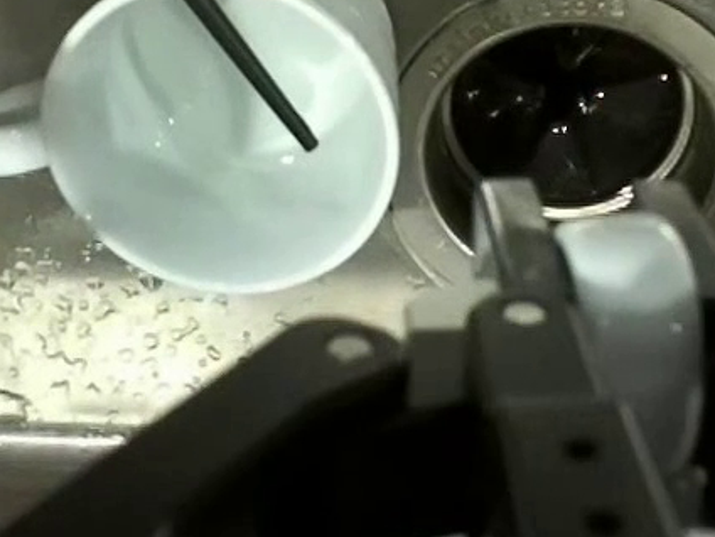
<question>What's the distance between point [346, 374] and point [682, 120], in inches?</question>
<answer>Best guess: 11.0 in.</answer>
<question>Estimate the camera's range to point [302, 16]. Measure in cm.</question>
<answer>Point [302, 16] sits about 28.5 cm away.</answer>
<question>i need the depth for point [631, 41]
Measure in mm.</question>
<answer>361 mm or so.</answer>
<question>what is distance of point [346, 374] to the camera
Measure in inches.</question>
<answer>I'd say 4.7 in.</answer>
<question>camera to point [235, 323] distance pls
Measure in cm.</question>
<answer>That's 41.8 cm.</answer>
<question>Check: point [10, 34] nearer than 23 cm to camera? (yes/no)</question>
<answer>No.</answer>
